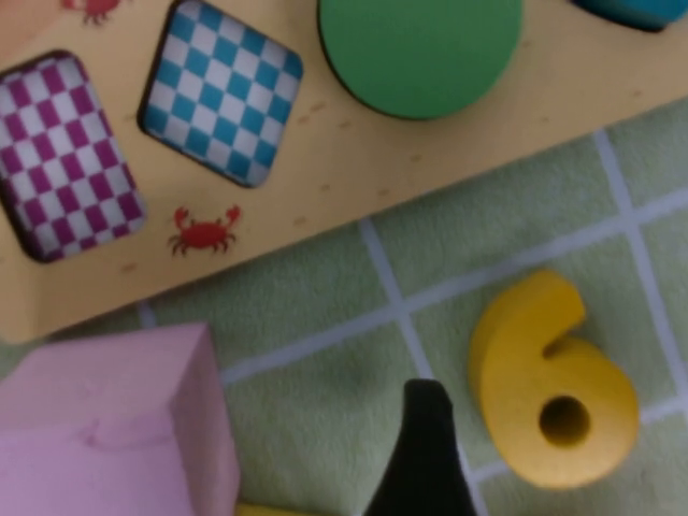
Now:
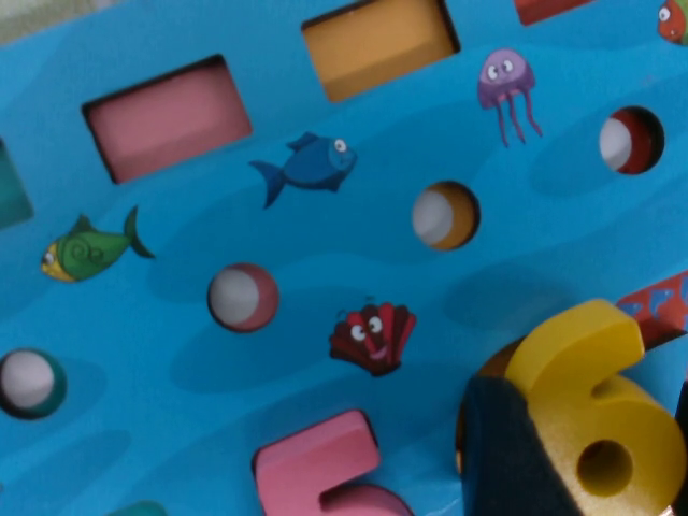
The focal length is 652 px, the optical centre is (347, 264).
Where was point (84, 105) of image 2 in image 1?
out of view
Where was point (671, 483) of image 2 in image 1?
moved
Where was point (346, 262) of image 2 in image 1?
out of view
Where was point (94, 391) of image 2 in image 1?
out of view
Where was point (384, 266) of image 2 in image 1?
out of view
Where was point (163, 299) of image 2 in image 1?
out of view
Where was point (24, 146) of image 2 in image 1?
out of view
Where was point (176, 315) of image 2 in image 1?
out of view
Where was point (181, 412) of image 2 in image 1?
out of view
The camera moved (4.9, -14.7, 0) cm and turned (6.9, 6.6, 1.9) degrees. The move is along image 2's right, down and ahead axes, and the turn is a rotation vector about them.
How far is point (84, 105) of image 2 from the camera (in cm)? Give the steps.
In image 1: out of view, so can't triangulate
Depth ≈ 10.6 cm
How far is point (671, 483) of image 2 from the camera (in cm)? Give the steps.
In image 1: it moved, so can't triangulate
Depth ≈ 11.3 cm
